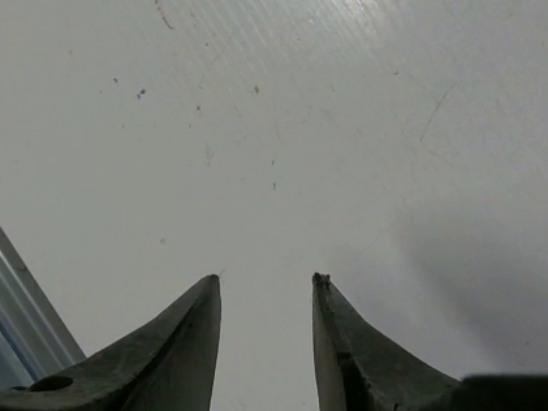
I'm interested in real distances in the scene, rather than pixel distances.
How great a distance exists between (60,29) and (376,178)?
0.559 feet

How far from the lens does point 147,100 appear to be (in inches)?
9.28

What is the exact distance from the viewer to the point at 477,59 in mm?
156

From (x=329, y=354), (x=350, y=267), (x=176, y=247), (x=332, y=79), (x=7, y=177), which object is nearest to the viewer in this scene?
(x=329, y=354)

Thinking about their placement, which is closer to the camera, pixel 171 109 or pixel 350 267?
pixel 350 267

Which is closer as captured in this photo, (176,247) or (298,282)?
(298,282)

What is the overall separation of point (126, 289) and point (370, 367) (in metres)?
0.239

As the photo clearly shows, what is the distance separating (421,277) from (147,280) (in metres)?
0.156

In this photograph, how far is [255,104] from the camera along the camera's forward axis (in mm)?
205

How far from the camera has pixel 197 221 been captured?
0.808ft

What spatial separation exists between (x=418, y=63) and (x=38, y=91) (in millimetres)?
204

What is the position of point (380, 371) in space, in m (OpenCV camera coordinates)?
(0.017, 0.026, 0.080)

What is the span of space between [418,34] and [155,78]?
0.386 ft

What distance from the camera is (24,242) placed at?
1.112 feet

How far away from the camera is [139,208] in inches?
10.44

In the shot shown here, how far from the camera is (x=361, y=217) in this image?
197 mm

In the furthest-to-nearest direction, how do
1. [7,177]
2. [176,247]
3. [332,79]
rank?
[7,177] → [176,247] → [332,79]

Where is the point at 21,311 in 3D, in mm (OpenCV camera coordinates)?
(-186, 78, 374)

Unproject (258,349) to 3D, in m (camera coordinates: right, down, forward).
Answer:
(-0.008, 0.073, 0.256)

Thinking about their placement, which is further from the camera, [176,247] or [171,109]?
[176,247]

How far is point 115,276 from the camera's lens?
29.8 cm

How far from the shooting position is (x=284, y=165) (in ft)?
0.682

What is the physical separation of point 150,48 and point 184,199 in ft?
0.227
